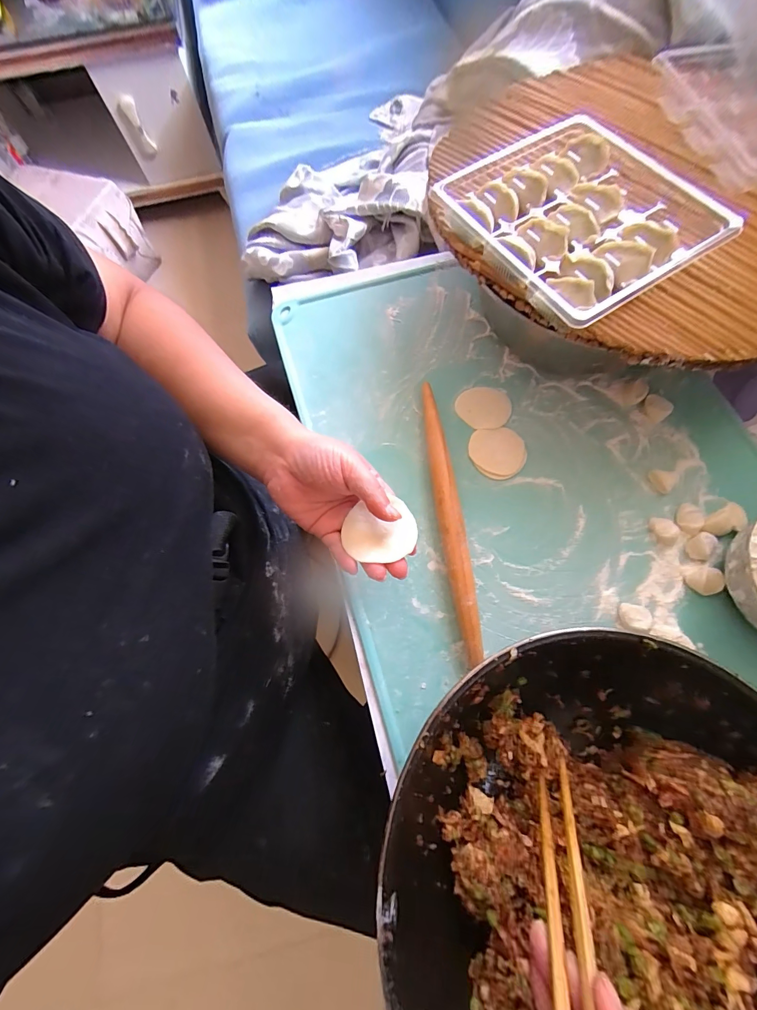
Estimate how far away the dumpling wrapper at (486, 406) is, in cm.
43.6
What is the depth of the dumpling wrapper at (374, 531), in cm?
27.9
